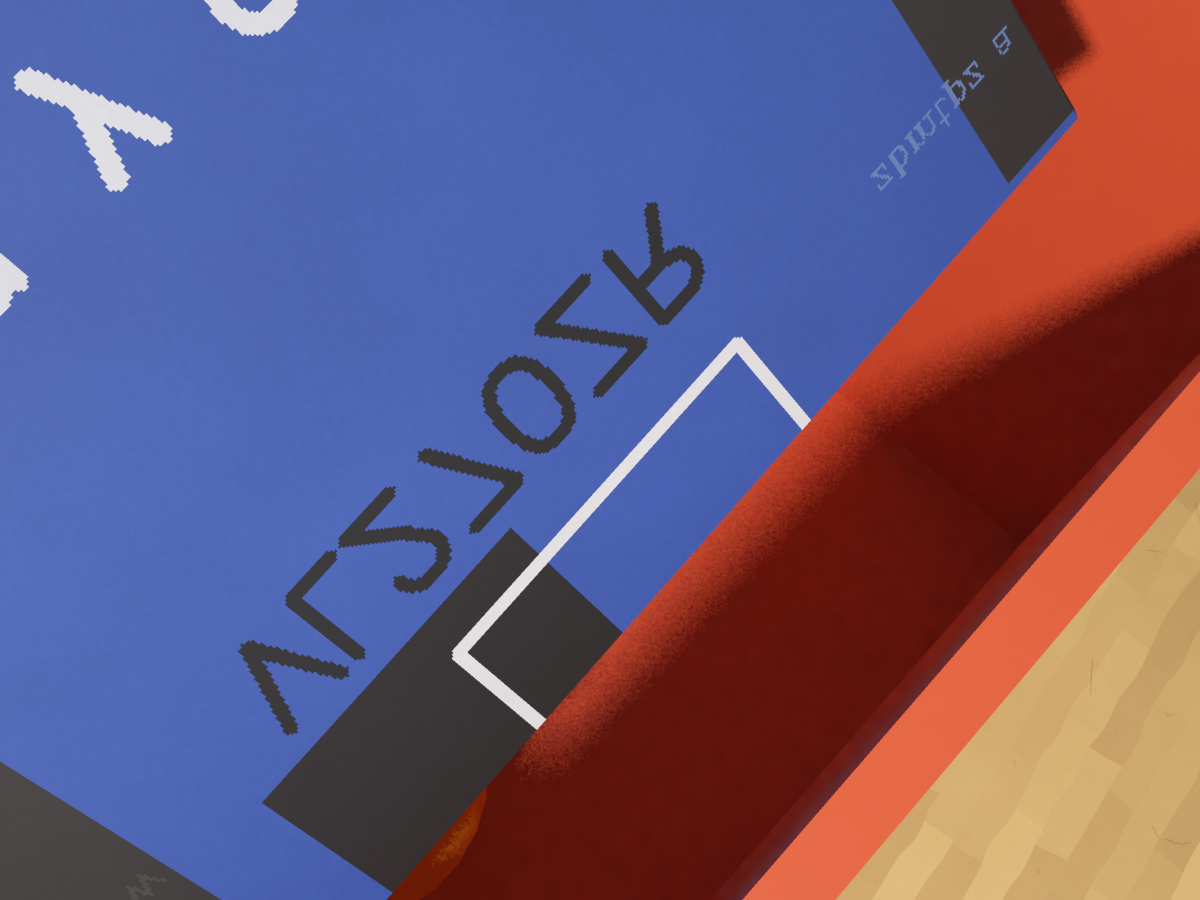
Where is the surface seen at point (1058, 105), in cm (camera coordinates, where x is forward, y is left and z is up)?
(21.5, -6.5, 4.9)

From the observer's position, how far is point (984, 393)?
37.9 cm

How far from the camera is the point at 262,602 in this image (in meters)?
0.181

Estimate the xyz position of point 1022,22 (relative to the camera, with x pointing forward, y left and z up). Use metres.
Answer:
(0.208, -0.058, 0.059)

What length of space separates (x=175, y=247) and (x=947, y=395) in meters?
0.269

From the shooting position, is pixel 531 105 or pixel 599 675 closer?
pixel 531 105

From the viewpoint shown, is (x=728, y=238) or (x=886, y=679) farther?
(x=886, y=679)

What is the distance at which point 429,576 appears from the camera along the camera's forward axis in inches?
7.49

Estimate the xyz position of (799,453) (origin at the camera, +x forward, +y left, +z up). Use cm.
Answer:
(43.6, -5.8, -0.1)

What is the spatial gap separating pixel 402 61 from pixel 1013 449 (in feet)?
0.851

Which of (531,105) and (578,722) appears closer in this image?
(531,105)

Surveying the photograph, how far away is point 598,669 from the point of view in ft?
1.359

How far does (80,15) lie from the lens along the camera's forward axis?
15.3cm

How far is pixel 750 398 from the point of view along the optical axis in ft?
0.673

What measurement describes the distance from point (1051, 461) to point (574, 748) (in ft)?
0.479

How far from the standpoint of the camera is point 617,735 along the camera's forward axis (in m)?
0.408

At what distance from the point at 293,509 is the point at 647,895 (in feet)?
0.806

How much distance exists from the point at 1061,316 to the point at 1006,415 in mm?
54

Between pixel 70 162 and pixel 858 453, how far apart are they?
310 millimetres

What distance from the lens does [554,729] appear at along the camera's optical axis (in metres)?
0.408

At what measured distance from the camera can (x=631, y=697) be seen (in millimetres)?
412
